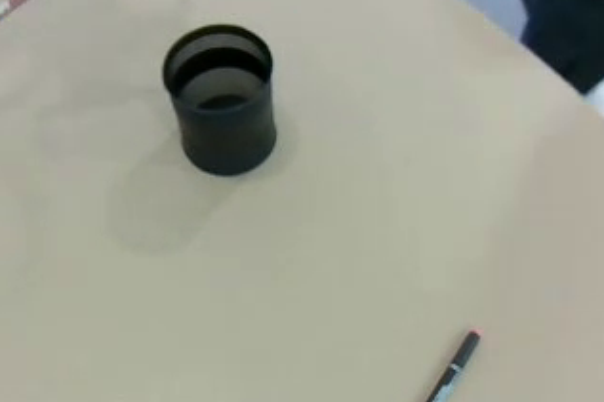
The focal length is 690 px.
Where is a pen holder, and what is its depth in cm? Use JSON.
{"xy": [220, 67], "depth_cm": 55.1}
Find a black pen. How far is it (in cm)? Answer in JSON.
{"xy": [473, 338], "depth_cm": 49.7}
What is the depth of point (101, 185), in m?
0.586
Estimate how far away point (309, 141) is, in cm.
57.8
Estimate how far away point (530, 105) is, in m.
0.567
